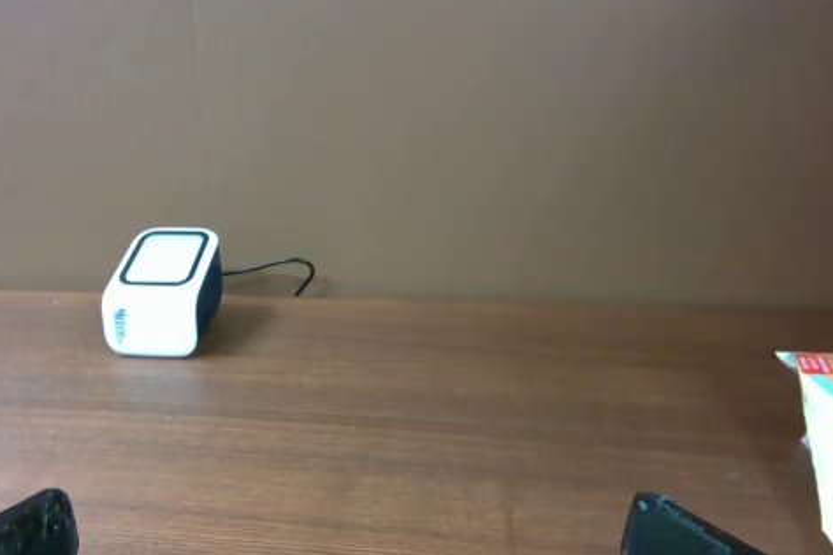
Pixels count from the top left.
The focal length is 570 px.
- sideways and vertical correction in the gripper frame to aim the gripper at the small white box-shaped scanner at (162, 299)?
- Left 16.8 cm; down 13.0 cm.
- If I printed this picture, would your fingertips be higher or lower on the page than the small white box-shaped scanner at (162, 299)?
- Lower.
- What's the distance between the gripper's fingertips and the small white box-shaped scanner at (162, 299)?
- About 44.2 cm.
